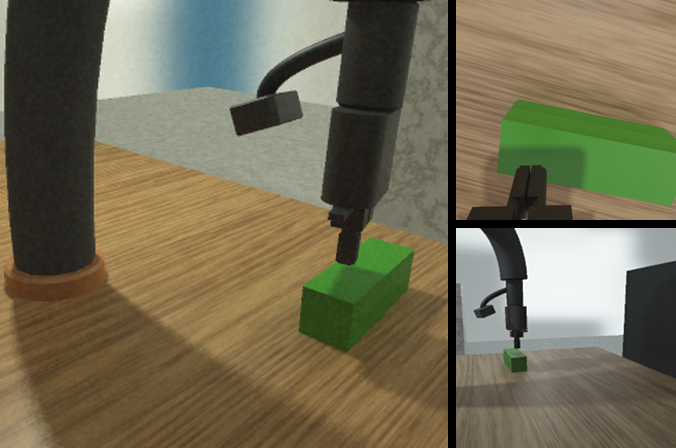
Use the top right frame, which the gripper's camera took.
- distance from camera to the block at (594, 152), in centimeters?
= 12.7
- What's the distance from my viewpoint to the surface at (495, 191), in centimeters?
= 19.1
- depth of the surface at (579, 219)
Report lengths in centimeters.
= 20.4
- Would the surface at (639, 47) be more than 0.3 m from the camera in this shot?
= Nope.
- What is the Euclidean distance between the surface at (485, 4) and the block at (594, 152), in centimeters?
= 12.8
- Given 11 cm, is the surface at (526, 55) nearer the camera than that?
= Nope.
